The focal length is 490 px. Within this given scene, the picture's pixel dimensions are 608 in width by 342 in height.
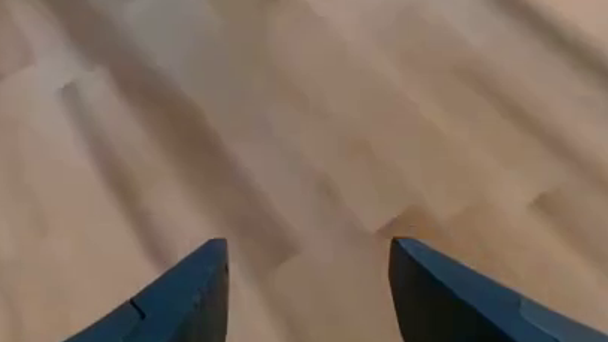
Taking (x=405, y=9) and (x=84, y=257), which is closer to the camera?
(x=84, y=257)

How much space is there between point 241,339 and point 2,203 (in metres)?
0.21

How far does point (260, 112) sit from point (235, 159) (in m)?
0.04

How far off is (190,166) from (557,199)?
25.4 centimetres

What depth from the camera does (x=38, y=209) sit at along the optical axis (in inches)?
13.37

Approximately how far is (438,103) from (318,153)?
98 millimetres

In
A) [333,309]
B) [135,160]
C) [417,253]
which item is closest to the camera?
[417,253]

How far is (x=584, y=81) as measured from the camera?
1.223ft

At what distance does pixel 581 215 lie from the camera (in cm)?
32.6

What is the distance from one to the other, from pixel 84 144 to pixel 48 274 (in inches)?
4.02

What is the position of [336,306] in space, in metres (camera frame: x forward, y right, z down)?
(0.304, 0.020, 0.085)

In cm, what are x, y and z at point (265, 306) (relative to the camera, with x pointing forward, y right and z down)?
(30.5, -2.5, 8.6)

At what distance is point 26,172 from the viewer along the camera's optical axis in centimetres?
35.3

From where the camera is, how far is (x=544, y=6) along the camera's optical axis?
0.21m

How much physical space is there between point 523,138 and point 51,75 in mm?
375

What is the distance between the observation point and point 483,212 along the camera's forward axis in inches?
12.96

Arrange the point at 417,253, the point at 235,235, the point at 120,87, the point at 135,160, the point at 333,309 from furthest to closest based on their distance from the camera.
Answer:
the point at 120,87
the point at 135,160
the point at 235,235
the point at 333,309
the point at 417,253

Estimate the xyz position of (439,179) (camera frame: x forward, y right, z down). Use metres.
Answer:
(0.340, 0.093, 0.006)

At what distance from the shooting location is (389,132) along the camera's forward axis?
35.9 cm

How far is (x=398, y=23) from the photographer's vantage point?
404mm

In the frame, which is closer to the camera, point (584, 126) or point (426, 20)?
point (584, 126)

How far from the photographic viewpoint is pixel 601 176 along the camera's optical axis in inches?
13.32

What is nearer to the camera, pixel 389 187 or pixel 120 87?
pixel 389 187
